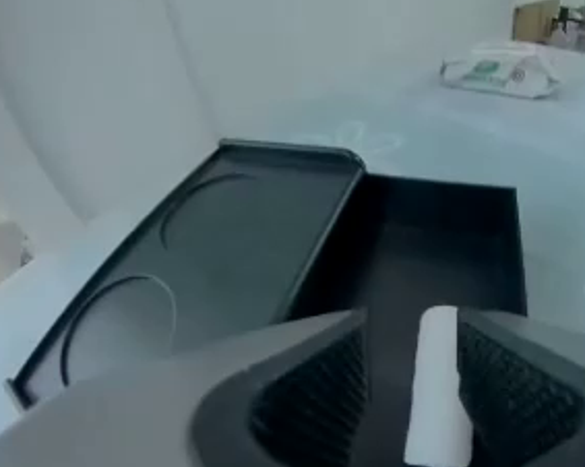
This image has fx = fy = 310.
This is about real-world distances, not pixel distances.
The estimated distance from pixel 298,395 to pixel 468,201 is 18.6 centimeters.
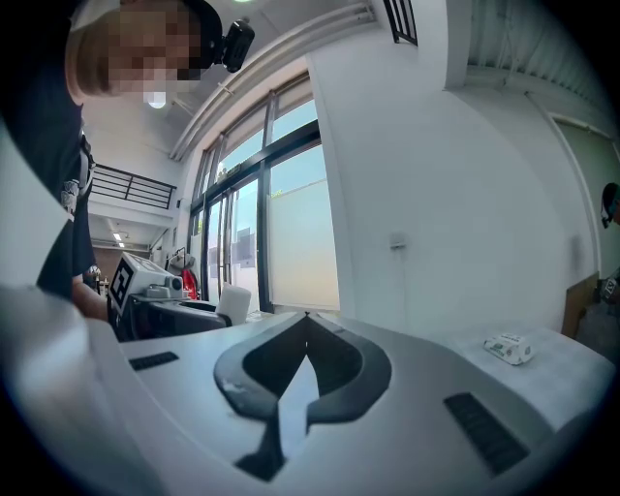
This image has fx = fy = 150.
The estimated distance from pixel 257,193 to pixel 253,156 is 63.6 centimeters.
